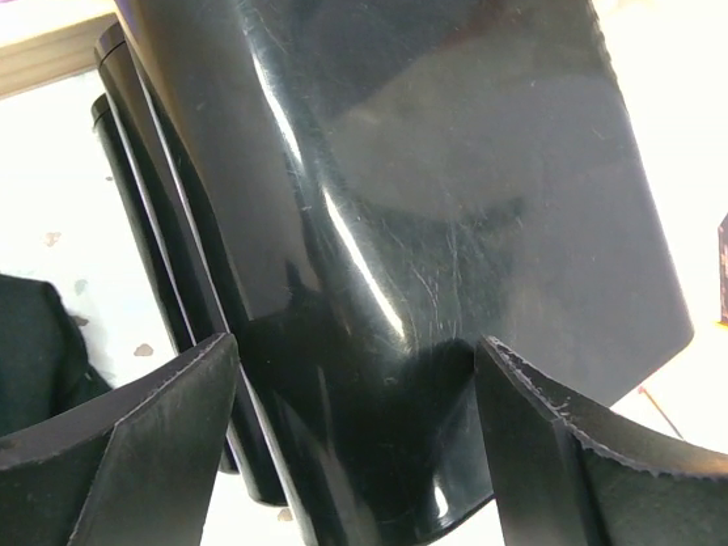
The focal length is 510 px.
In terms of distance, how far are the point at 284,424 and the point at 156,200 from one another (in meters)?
0.092

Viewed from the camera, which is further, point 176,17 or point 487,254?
point 487,254

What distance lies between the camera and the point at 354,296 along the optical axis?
0.414ft

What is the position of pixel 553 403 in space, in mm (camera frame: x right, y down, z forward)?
(35, 24, 94)

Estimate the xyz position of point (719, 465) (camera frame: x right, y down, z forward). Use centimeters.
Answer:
(4.3, 2.3, 5.9)

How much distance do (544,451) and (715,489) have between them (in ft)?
0.153

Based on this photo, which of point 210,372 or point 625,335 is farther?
point 625,335

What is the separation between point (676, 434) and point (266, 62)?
54.3cm

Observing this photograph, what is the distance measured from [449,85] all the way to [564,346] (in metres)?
0.090

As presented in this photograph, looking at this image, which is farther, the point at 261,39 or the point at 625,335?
the point at 625,335

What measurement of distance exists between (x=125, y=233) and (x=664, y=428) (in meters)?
0.504

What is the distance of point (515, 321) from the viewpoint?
0.502ft

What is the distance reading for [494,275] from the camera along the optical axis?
0.151 m

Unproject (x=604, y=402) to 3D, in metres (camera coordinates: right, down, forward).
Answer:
(0.081, 0.044, 0.168)

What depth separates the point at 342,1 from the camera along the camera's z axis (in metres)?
0.137

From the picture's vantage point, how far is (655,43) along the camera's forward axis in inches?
21.74

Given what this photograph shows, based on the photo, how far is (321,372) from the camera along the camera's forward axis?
0.127 meters

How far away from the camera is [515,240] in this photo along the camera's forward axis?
0.157 metres

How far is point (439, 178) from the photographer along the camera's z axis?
0.146 metres

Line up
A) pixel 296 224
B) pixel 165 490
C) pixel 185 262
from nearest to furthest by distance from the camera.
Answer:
pixel 165 490 < pixel 296 224 < pixel 185 262

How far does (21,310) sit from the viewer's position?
208 millimetres

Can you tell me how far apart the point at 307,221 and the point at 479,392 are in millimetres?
68

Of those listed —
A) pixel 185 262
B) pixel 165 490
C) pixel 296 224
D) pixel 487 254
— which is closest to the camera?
pixel 165 490
